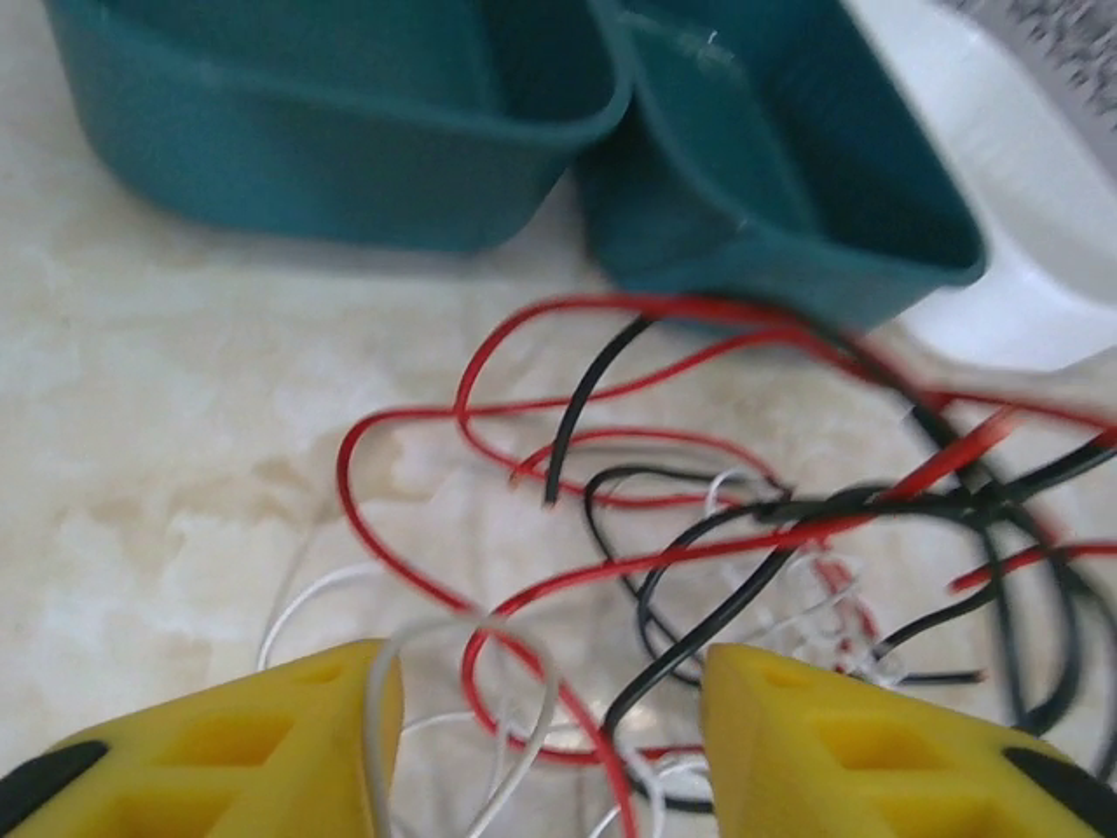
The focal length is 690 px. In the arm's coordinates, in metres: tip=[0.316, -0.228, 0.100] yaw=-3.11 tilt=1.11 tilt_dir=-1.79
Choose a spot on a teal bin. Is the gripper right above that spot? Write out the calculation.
Teal bin: pixel (402, 123)
Going straight down, the gripper lands at: (390, 760)
Error right in the image ≈ -0.034 m
Error up in the image ≈ 0.129 m
Image right, in the arm's axes = (cos(yaw), sin(yaw)) = (cos(-3.11), sin(-3.11)) = (-1.000, -0.032)
Image up, in the arm's axes = (-sin(yaw), cos(yaw)) = (0.032, -1.000)
Move = error right × image right + error up × image up = -0.034 × (-1.000, -0.032) + 0.129 × (0.032, -1.000) = (0.038, -0.128) m
New position = tip + move = (0.316, -0.228) + (0.038, -0.128) = (0.354, -0.356) m
Length of the move = √(0.038² + (-0.128)²) = 0.134 m
Lined up (within 0.02 m)? 0.134 ≥ 0.02, so no
